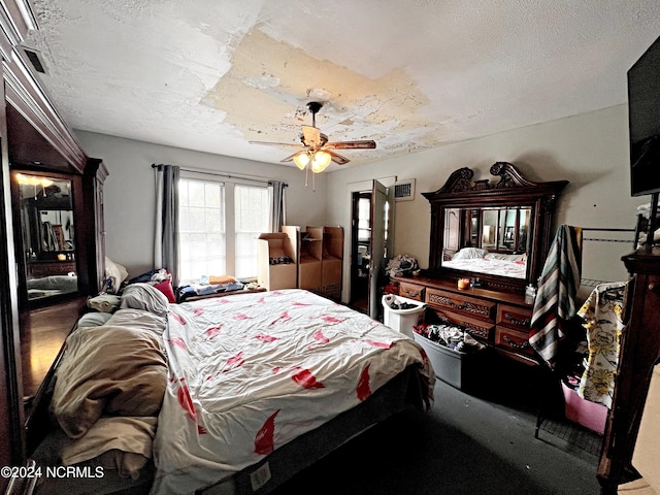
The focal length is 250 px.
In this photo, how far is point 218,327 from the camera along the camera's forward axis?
6.97 feet

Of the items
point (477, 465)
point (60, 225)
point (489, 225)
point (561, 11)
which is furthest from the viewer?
point (489, 225)

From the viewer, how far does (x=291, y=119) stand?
2.55m

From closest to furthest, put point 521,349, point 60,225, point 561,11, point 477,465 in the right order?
point 561,11, point 477,465, point 60,225, point 521,349

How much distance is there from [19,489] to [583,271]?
3.58m

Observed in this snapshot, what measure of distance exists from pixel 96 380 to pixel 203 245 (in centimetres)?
314

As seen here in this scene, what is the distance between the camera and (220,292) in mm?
3621

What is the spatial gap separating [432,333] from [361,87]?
94.7 inches

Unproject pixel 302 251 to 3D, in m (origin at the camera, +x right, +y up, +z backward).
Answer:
(-0.50, -0.07, -4.70)

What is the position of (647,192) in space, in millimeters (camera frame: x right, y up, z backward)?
(1459, 254, -1173)

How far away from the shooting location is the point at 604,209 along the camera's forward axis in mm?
2232

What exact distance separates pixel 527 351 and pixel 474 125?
7.29 feet

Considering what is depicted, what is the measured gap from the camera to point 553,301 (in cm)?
183

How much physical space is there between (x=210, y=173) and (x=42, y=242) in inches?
90.8

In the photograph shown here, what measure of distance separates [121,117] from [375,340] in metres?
3.23

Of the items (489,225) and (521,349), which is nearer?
(521,349)

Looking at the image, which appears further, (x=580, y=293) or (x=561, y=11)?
(x=580, y=293)

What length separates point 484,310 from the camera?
254 cm

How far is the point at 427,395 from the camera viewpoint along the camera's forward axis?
1746mm

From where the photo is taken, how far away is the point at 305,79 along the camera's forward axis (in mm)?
1852

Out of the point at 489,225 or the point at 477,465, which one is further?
the point at 489,225

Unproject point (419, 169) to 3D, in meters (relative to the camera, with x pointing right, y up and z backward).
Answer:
(1.26, 1.10, -3.61)

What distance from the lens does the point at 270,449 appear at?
47.1 inches
